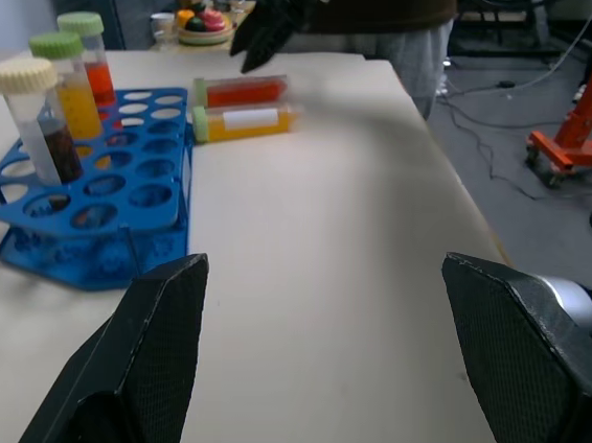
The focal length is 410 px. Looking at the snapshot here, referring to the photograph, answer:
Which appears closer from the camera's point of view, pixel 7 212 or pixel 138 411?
pixel 138 411

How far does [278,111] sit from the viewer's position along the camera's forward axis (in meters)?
0.44

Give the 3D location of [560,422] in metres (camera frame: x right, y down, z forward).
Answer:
(0.039, 0.030, 0.060)

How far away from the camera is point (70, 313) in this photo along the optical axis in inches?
9.78

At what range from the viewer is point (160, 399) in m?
0.07

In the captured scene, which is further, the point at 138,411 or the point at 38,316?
the point at 38,316

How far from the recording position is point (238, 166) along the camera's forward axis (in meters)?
0.39

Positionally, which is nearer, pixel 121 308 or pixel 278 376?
pixel 121 308

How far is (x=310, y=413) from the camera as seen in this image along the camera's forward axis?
197 mm

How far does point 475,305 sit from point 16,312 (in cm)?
26.8

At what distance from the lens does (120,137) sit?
343 millimetres

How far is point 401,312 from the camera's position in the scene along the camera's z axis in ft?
0.82

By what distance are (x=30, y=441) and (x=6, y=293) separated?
258mm

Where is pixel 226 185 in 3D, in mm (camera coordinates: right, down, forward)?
(-61, -32, 365)

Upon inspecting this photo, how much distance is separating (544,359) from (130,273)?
0.25 metres

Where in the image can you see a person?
(382, 6)

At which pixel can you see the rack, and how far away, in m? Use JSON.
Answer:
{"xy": [88, 189], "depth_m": 0.276}

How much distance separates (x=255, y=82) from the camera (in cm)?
50.4

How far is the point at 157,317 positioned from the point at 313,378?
0.16m
